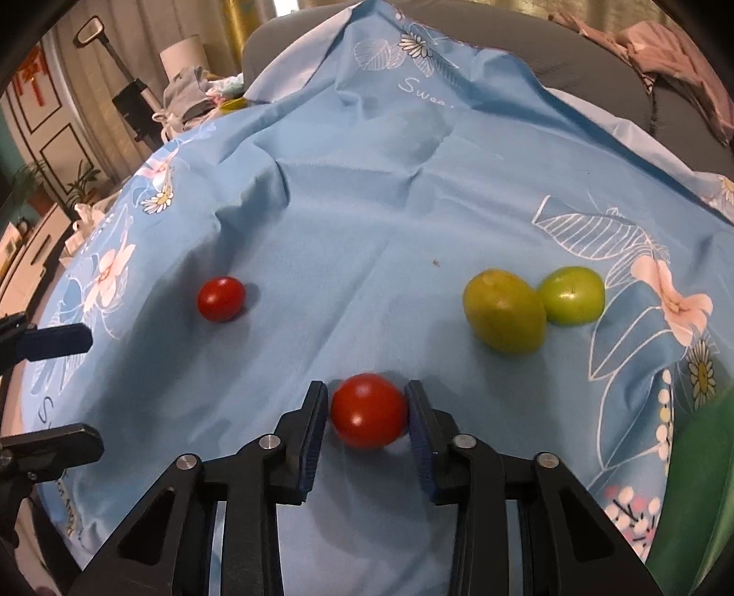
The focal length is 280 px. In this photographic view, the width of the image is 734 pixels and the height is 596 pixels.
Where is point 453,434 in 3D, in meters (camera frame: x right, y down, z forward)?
(0.028, 0.044, 0.081)

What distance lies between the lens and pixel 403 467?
4.17 inches

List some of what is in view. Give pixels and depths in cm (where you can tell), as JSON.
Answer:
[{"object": "panelled wall", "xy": [44, 119]}, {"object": "blue floral cloth", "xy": [366, 206], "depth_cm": 19.0}, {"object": "lone red tomato", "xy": [221, 298], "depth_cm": 14.5}]

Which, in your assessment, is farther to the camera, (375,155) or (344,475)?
(375,155)

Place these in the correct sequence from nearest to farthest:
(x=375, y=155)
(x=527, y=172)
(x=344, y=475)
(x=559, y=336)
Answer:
(x=344, y=475)
(x=559, y=336)
(x=375, y=155)
(x=527, y=172)

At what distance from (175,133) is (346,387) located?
2.121 ft

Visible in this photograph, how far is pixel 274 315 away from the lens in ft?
0.514

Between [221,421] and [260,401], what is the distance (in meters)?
0.025

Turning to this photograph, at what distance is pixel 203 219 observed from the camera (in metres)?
0.168

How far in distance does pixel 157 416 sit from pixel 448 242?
0.683 ft

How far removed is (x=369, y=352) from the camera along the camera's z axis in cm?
13.9

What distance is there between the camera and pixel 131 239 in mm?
213

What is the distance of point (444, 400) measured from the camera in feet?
0.399

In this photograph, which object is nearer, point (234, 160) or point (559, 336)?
point (559, 336)

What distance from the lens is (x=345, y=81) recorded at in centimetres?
32.1

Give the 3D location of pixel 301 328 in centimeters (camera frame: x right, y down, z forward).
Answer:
(-3.6, 1.7, 15.0)

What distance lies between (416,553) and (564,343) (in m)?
0.130

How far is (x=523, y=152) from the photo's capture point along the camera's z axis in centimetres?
23.7
